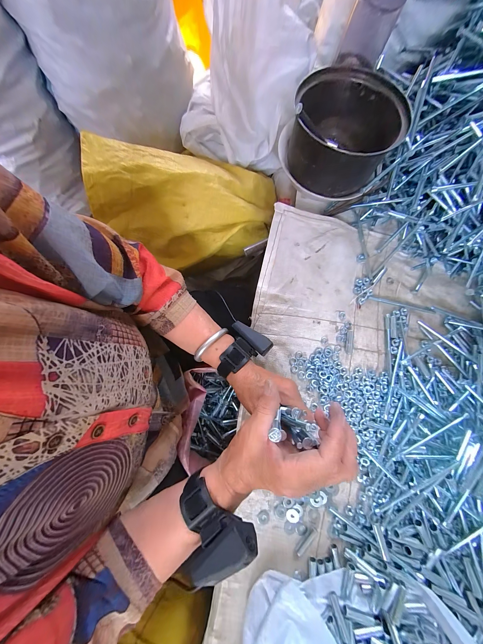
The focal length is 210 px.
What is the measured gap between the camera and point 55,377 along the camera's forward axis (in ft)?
0.595

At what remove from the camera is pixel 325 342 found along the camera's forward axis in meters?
0.380

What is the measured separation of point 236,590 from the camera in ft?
1.017

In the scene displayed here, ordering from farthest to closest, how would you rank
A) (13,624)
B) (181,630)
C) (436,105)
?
(181,630), (436,105), (13,624)

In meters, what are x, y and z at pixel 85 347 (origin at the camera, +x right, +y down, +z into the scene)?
(-0.157, 0.026, 0.214)

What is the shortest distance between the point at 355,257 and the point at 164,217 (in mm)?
369

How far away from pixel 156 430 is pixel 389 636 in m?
0.412

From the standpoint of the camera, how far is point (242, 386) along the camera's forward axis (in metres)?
0.292

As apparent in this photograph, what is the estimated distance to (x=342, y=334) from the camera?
38.4 centimetres

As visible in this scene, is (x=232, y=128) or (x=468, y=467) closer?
(x=468, y=467)

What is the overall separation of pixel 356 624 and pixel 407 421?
0.277m

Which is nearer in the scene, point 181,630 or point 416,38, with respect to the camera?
point 416,38

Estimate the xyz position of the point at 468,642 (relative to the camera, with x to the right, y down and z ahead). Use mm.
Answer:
(270, 382, 252)

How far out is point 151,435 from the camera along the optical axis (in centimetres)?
32.5

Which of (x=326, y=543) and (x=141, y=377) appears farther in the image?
(x=326, y=543)

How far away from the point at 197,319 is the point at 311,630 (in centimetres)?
42.5

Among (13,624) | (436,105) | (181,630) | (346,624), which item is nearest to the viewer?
(13,624)

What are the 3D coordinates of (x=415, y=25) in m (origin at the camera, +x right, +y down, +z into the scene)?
(0.274, -0.466, 0.334)

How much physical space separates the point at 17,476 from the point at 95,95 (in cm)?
50.8

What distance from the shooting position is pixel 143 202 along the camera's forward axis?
37.4cm

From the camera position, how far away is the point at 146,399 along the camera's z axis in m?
0.280

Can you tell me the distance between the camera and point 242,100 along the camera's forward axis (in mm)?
386

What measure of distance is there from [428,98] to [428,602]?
73.3 centimetres
